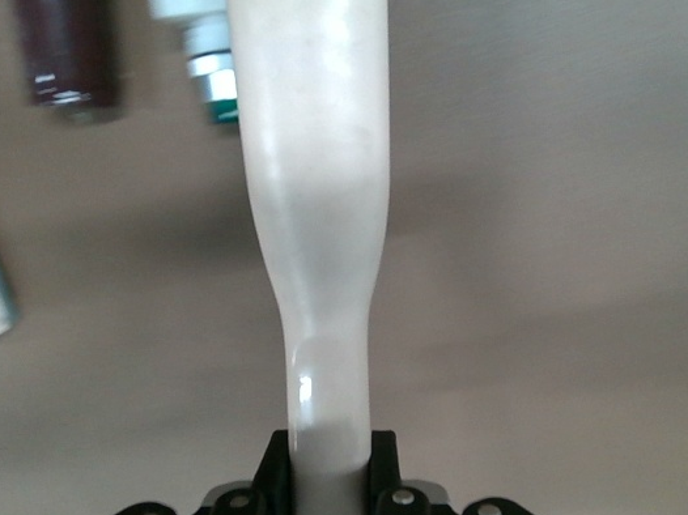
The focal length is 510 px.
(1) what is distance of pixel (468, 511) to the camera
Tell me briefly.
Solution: The camera's distance to pixel (468, 511) comes out to 10.7 cm.
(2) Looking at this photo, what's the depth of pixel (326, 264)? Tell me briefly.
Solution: Looking through the camera, pixel (326, 264) is about 13.8 cm away.
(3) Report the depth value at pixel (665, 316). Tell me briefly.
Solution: The z-distance from the camera to pixel (665, 316) is 19.1 cm.
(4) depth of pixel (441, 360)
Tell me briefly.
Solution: The distance from the camera to pixel (441, 360) is 21.2 cm.
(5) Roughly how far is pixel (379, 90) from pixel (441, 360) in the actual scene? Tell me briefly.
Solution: The 3D distance between pixel (379, 90) and pixel (441, 360) comes to 12.1 cm.
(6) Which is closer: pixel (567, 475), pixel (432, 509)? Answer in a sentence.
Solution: Between pixel (432, 509) and pixel (567, 475), the nearer to the camera turns out to be pixel (432, 509).
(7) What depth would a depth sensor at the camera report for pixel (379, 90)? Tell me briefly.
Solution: In camera coordinates, pixel (379, 90) has a depth of 13.4 cm.
